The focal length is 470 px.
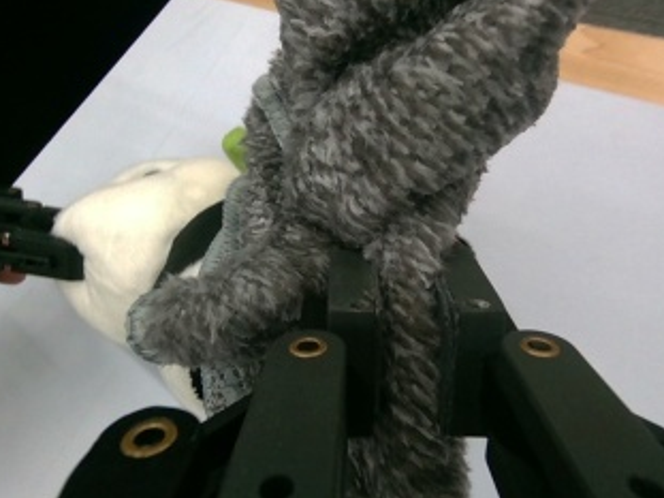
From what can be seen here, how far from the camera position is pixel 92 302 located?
10.55 inches

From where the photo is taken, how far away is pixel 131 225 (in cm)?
25.1

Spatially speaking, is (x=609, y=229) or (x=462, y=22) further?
(x=609, y=229)

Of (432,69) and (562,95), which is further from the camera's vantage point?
(562,95)

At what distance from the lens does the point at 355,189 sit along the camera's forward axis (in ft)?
0.28

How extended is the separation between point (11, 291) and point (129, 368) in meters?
0.17

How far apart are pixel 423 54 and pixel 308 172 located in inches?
1.17

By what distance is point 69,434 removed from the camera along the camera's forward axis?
35.4 cm

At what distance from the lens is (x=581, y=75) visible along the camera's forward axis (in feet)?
1.12

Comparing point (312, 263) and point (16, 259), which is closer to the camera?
point (312, 263)

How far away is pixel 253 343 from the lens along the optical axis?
0.302 feet

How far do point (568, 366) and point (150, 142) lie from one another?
0.46 m

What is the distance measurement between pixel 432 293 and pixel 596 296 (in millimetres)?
221

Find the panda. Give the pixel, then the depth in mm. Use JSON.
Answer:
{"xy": [135, 229], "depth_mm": 250}

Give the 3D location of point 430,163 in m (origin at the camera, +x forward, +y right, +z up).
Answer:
(0.082, 0.018, 0.015)

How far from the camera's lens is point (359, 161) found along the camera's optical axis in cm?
8.5

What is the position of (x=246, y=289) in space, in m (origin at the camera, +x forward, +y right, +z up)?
(0.090, -0.016, -0.008)

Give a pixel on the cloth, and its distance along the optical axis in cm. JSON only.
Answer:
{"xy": [398, 129], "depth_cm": 8.1}

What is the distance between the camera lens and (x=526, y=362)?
65mm
